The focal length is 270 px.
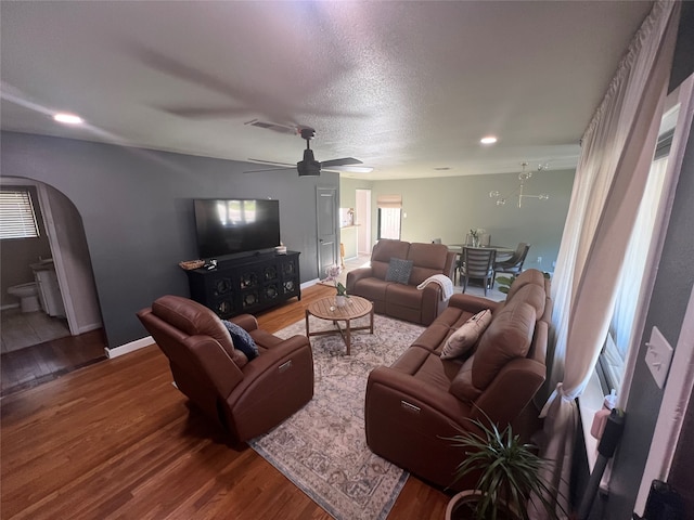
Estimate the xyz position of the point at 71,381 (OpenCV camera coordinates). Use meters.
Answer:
(-2.67, 1.18, 2.65)

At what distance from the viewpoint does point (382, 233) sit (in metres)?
8.62

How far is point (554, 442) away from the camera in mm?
1419

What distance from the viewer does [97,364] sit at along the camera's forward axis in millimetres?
2932

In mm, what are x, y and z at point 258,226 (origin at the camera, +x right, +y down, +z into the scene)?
(-1367, -512, 4234)

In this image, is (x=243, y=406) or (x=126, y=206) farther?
(x=126, y=206)

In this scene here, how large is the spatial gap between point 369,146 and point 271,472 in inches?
124

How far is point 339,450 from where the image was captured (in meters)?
1.89

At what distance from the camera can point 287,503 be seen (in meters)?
1.57

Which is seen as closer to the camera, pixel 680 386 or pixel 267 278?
pixel 680 386

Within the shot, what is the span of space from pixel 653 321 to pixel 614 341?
47.9 inches

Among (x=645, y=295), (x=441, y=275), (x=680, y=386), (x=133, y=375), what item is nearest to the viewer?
(x=680, y=386)

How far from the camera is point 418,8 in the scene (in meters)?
0.92

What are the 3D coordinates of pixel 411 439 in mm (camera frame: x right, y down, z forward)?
(385, 1071, 1634)

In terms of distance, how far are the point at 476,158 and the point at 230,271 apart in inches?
157

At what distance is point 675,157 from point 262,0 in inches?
52.4

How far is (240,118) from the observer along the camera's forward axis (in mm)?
2084

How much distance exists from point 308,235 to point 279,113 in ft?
11.1

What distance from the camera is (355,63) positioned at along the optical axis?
1287mm

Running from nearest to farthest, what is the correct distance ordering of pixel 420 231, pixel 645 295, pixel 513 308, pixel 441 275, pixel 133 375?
1. pixel 645 295
2. pixel 513 308
3. pixel 133 375
4. pixel 441 275
5. pixel 420 231

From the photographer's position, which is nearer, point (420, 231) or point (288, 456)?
point (288, 456)

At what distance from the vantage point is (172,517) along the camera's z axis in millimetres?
1504

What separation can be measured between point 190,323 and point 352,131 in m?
2.04
